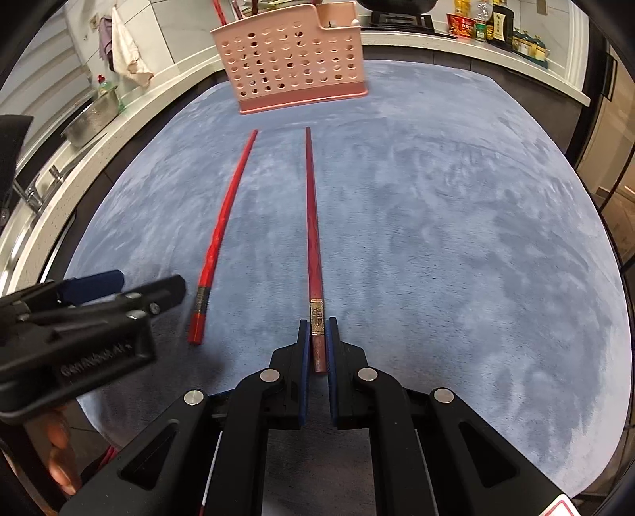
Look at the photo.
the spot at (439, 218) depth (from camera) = 15.3 centimeters.
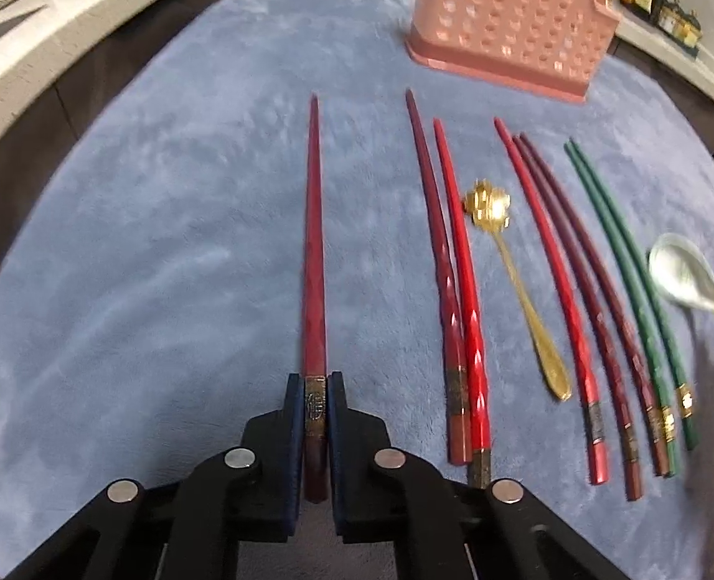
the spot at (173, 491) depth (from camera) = 6.4 centimeters.
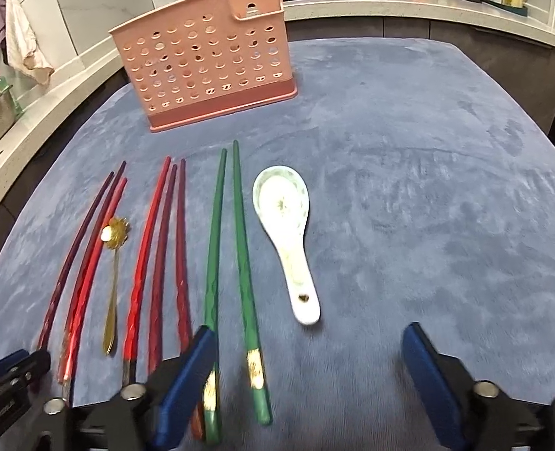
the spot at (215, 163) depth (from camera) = 26.9 centimeters.
